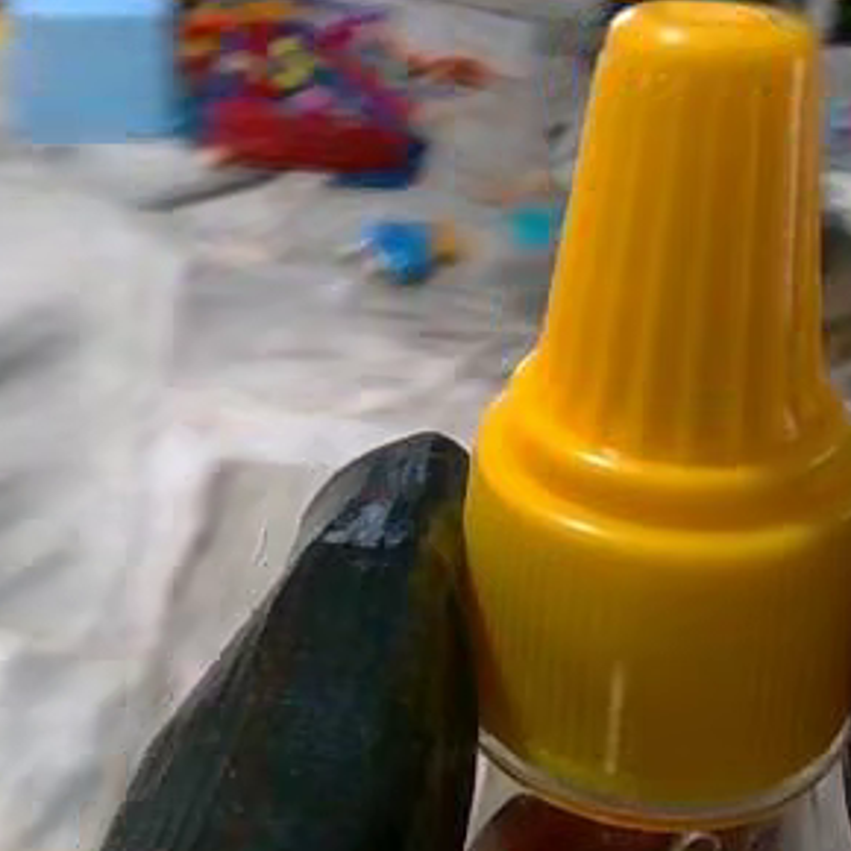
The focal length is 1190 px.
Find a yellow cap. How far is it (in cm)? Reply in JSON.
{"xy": [670, 506], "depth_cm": 7.0}
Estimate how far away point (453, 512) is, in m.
0.082
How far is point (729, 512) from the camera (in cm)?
7.1
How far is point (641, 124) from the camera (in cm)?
6.7
